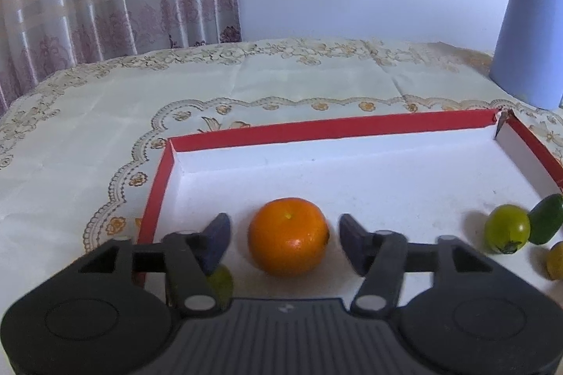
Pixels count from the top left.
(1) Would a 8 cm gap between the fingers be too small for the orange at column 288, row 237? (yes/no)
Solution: No.
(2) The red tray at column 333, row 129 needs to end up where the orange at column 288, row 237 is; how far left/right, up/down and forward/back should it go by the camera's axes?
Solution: Left: 3.5 cm; down: 5.9 cm; back: 8.2 cm.
